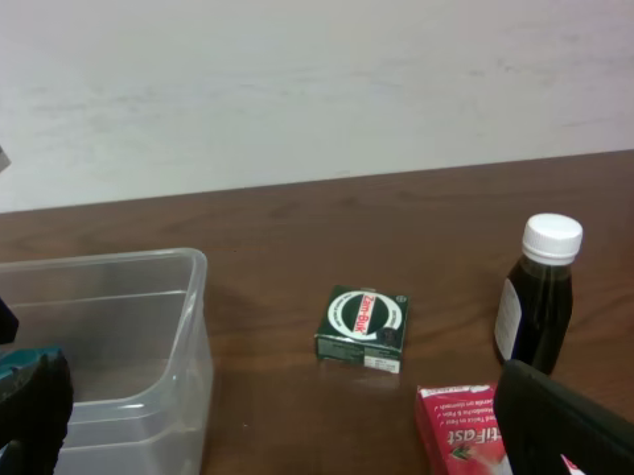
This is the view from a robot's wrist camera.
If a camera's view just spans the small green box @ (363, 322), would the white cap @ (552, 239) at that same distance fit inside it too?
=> yes
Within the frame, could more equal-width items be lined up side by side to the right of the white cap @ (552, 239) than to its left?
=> no
